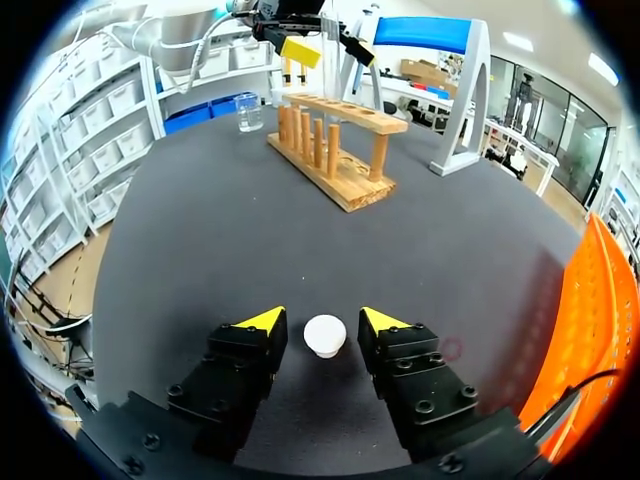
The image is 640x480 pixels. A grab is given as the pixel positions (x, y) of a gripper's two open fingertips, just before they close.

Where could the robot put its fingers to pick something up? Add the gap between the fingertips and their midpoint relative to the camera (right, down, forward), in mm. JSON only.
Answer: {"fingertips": [[289, 342], [361, 341]], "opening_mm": 43, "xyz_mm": [1, 64, 112]}

